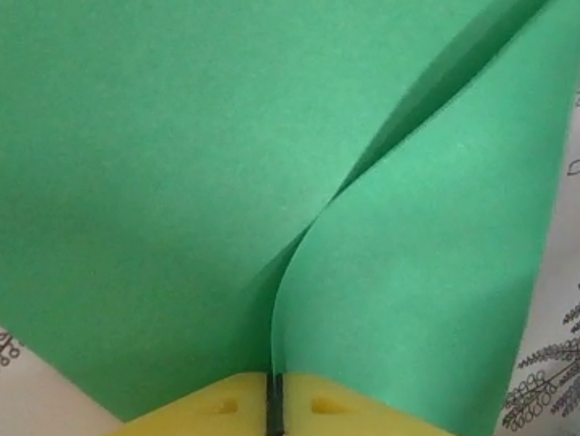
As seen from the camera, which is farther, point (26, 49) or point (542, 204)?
point (542, 204)

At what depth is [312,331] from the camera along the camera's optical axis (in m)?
0.096

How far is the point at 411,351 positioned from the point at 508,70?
0.047 metres

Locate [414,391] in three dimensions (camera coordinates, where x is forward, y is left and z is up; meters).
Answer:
(0.106, -0.020, -0.028)

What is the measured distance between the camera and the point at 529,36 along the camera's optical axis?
97 millimetres

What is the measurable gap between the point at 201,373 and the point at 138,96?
1.59 inches

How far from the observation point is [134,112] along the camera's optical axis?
0.253 ft

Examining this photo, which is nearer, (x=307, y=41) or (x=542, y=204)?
(x=307, y=41)

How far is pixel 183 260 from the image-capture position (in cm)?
8.5

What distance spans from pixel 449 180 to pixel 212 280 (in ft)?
0.129

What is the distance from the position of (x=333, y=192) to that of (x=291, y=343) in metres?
0.023

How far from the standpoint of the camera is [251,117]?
0.274 feet

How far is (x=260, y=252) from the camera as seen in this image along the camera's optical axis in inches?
3.51

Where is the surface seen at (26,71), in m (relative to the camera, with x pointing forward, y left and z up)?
(0.070, 0.031, 0.017)

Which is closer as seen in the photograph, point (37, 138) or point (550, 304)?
point (37, 138)

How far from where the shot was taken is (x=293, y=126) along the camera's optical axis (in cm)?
8.6

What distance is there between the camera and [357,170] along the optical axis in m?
0.092

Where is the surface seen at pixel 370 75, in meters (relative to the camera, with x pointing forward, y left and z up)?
(0.089, -0.011, 0.020)

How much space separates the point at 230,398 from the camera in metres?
0.083
